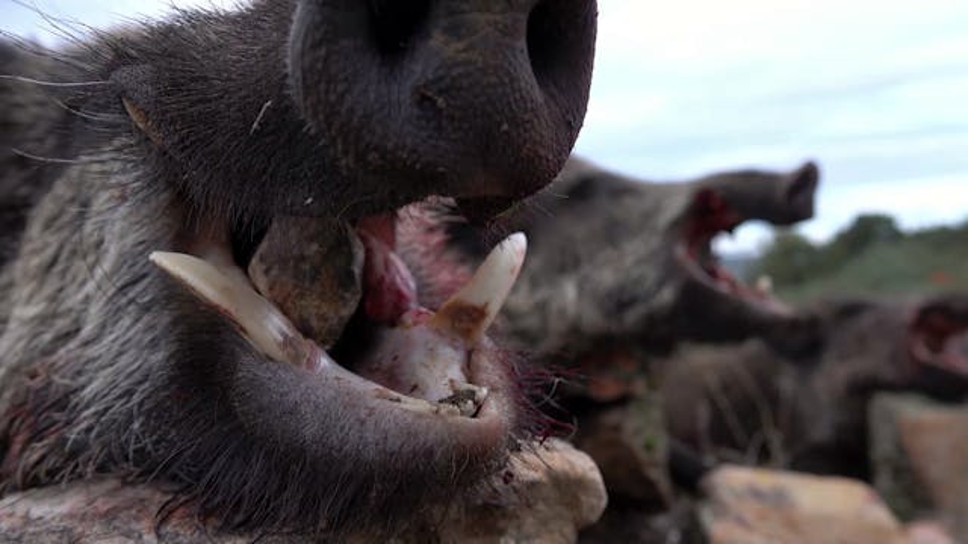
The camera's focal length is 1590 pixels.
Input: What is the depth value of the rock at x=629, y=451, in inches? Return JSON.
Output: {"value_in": 45.1}
